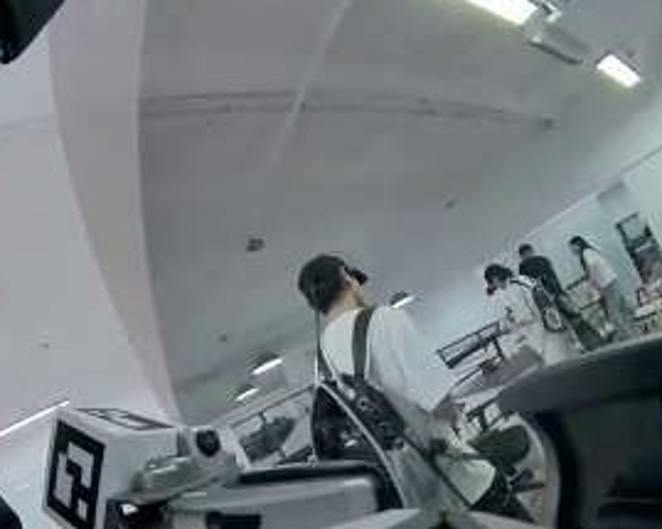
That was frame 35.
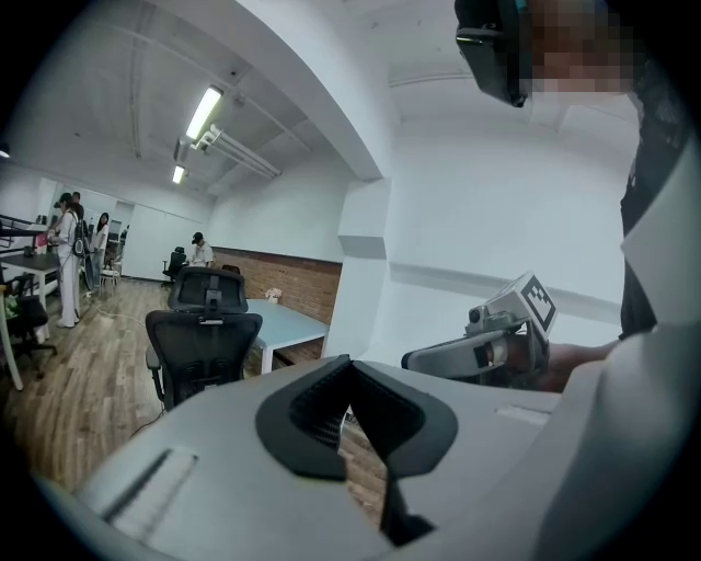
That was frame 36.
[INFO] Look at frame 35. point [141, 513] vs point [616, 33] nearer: Point [141, 513]
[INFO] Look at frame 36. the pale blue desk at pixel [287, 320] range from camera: 5.5 feet
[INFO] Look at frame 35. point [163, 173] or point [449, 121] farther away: Point [449, 121]
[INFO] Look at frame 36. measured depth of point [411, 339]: 4.3 feet
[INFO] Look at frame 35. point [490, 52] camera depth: 11.4 feet
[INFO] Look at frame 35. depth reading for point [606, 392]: 0.5 feet
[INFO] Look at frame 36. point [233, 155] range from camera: 6.7 feet
